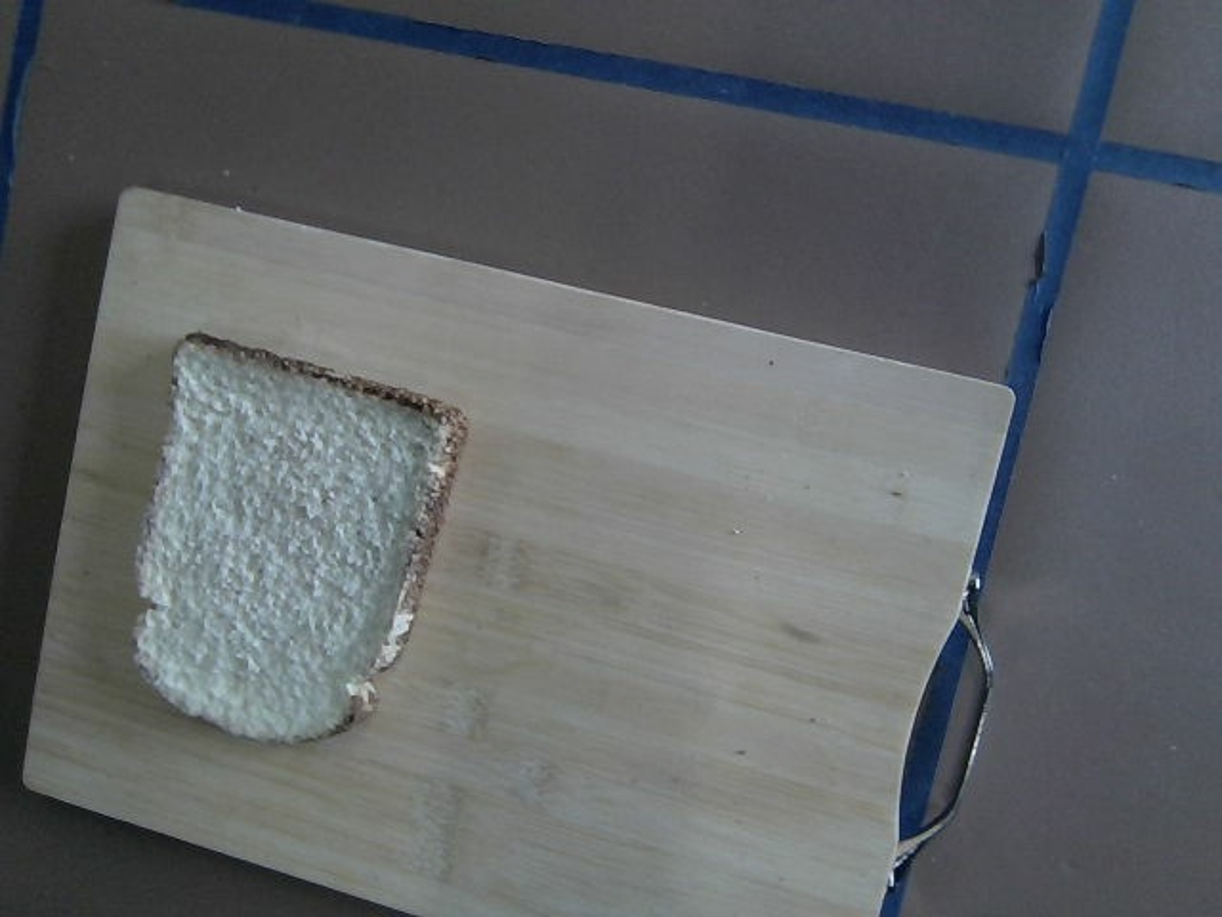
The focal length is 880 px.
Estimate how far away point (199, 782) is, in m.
0.349
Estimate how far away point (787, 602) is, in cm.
31.6
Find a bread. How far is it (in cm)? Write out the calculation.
Pixel: (302, 482)
Edges: (227, 728), (326, 371)
Size in pixels = sqrt((326 - 227)**2 + (728 - 371)**2) = 370 px
True size ~ 14.2 cm
Distance from the camera = focal length * true size / size in pixels = 880 * 14.2 / 370 = 33.8 cm
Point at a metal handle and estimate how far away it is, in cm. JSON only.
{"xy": [969, 610], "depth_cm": 31.7}
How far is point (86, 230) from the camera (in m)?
0.358
